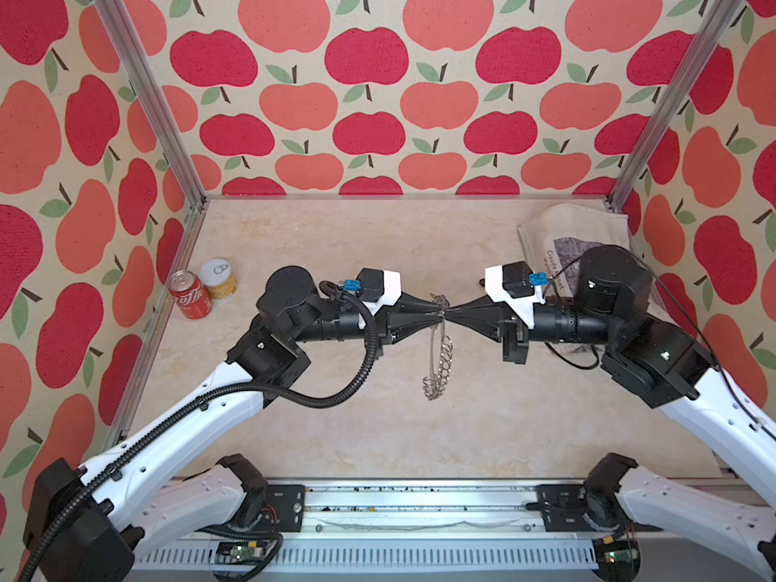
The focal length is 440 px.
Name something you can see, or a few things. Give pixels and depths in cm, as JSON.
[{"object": "red soda can", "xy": [193, 298], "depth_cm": 93.1}, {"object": "yellow can white lid", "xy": [217, 274], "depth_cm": 101.2}]
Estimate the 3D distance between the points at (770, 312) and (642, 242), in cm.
41.2
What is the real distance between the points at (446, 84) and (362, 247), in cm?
44.7
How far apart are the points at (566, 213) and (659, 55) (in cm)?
39.2
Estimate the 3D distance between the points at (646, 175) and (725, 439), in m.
0.870
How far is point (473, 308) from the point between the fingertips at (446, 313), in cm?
3.8
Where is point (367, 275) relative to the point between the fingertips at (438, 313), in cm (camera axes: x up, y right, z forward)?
5.0, -9.7, 0.2
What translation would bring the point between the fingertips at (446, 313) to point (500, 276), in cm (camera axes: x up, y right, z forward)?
5.8, 4.5, -9.6
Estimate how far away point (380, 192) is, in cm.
127.4
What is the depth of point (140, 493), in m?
0.426
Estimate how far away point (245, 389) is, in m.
0.489
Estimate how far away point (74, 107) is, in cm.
77.9
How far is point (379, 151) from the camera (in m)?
1.179
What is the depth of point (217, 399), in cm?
48.9
